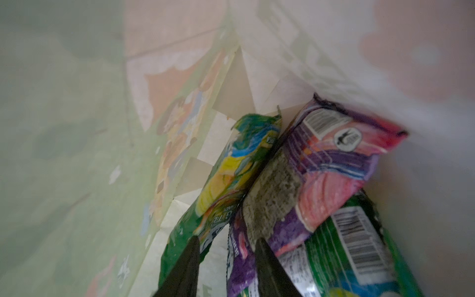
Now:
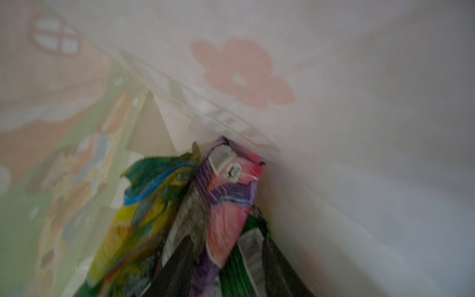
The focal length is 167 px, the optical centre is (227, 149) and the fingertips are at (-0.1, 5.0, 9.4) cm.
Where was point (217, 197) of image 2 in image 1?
[317, 163]
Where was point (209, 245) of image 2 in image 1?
[299, 208]
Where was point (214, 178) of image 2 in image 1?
[313, 143]
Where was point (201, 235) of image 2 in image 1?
[284, 196]
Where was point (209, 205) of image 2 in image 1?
[302, 169]
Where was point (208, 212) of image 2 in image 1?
[297, 176]
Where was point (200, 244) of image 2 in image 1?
[285, 205]
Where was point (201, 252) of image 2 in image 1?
[286, 212]
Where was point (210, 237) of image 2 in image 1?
[302, 201]
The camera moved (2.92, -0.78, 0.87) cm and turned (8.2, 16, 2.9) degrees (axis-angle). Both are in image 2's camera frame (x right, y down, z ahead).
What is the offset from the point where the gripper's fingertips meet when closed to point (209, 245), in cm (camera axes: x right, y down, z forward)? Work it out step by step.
Match in image 1: (299, 208)
Lens distortion: small
Without the rotation = (299, 208) rotated by (-8.2, -16, -2.9) degrees = (254, 228)
Shift in x = 254 - 209 = 45 px
Pixels from centre = 254 - 227 = 27 px
Depth = (focal length · move right - pixels from centre · move ahead) / shift = (167 · 2.92 - 27 · 0.87) / 45 = (487.64 - 23.49) / 45 = 464.15 / 45 = 10.3 cm
Right of the camera ≈ -1.1 cm
Down from the camera ≈ 5.6 cm
From the fingertips = (right, down, depth) - fingertips = (-1.1, 5.6, 10.3) - (-0.1, 5.0, 9.4) = (-1.0, 0.6, 0.9) cm
Would the fingertips close on that exact spot? maybe
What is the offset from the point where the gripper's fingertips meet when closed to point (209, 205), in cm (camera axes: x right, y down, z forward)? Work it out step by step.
Match in image 1: (302, 169)
Lens distortion: small
Without the rotation = (302, 169) rotated by (-8.2, -16, -2.9) degrees = (254, 189)
Shift in x = 254 - 209 = 45 px
Pixels from centre = 254 - 227 = 27 px
Depth = (focal length · move right - pixels from centre · move ahead) / shift = (167 · 2.92 - 27 · 0.87) / 45 = (487.64 - 23.49) / 45 = 464.15 / 45 = 10.3 cm
Right of the camera ≈ -1.1 cm
Down from the camera ≈ 3.2 cm
From the fingertips = (right, down, depth) - fingertips = (-1.1, 3.2, 10.3) - (-0.1, 5.0, 9.4) = (-1.0, -1.8, 0.9) cm
Would the fingertips close on that exact spot? no
